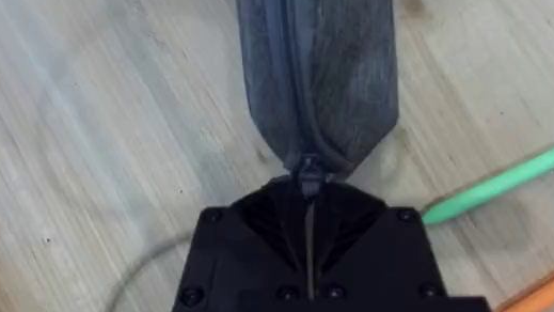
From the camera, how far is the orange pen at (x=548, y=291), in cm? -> 20.4
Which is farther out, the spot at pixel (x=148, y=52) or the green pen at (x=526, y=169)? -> spot at pixel (x=148, y=52)
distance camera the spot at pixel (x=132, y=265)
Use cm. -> 24.1
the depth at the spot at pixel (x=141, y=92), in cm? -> 24.7
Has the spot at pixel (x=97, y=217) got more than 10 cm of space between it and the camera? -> Yes
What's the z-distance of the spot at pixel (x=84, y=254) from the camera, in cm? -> 24.4
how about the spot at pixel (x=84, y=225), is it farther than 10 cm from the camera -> Yes
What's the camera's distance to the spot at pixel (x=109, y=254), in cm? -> 24.3
